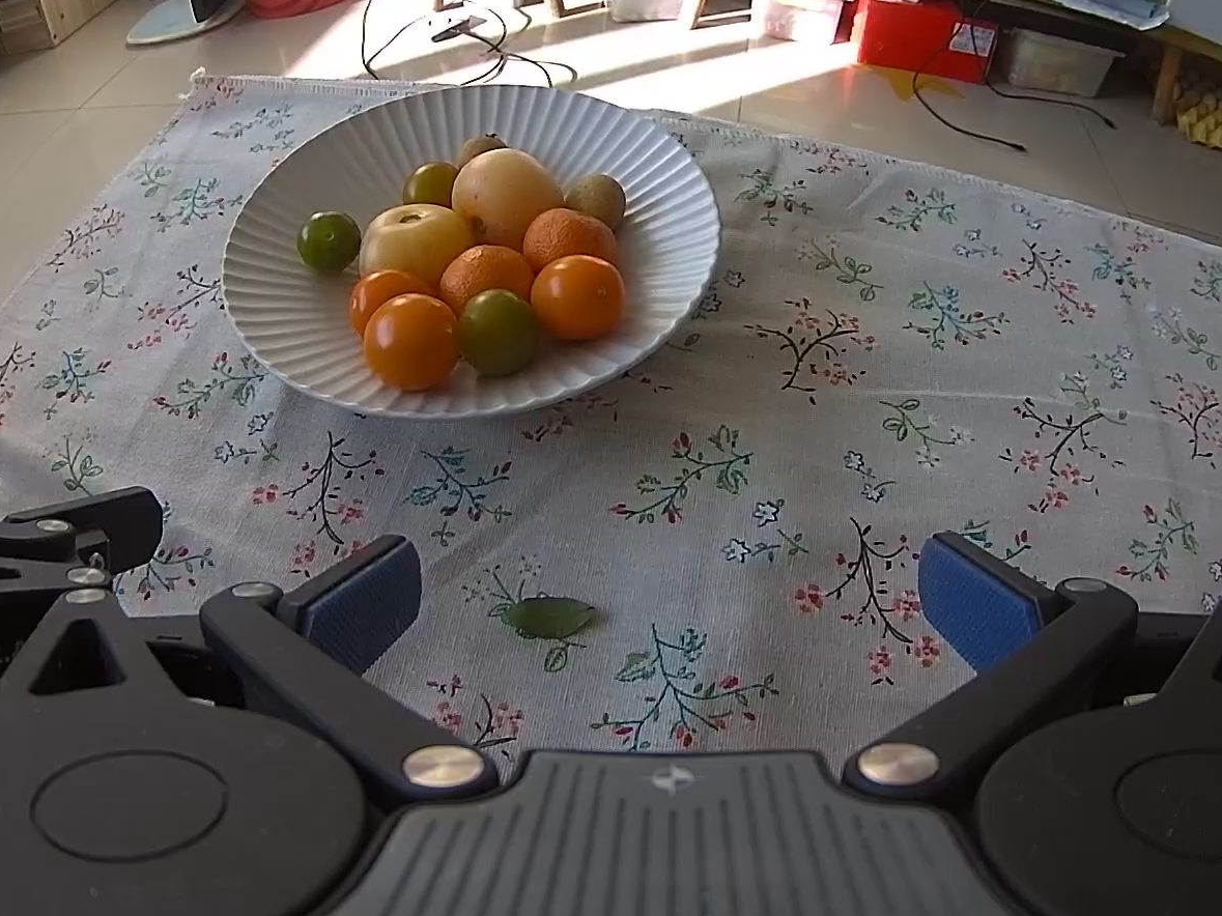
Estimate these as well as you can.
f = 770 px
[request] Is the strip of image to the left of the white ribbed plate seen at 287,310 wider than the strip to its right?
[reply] no
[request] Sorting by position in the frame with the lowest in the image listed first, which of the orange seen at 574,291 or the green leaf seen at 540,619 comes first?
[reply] the green leaf
